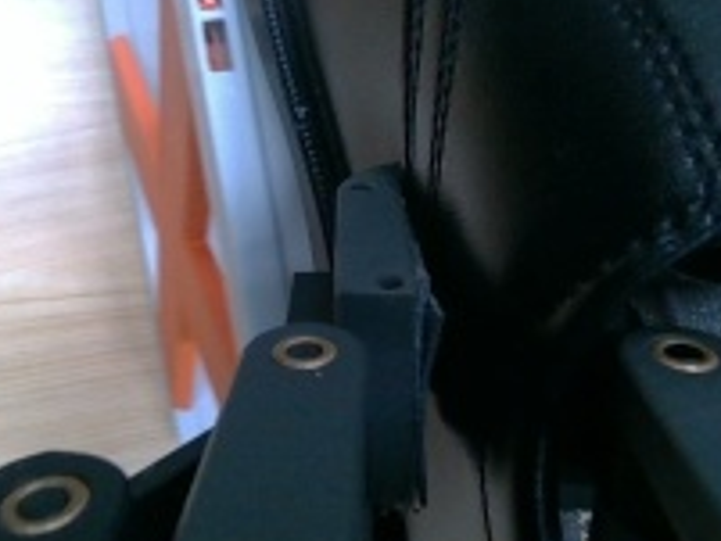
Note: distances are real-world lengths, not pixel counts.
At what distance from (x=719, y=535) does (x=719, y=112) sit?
38mm

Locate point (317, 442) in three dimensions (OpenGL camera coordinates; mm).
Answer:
(-3, -14, -65)

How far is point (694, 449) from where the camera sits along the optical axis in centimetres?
6.3

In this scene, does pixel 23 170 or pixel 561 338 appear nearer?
pixel 561 338

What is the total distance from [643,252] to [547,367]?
15 mm

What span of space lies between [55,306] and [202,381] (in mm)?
64

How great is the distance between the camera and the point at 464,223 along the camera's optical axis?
0.093 metres

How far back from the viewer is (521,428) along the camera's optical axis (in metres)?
0.082

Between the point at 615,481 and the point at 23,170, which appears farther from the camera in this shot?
the point at 23,170

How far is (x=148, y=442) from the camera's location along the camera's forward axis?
321 mm

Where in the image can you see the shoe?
(715, 23)

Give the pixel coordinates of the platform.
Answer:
[181, 62]

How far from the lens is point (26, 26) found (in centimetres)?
28.5

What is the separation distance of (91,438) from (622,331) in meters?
0.275

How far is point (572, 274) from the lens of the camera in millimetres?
78

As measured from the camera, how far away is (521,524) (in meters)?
0.084

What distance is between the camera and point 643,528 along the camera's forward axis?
73 millimetres

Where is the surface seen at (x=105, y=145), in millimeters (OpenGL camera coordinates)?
(-99, 49, -300)

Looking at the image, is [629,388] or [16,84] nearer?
[629,388]
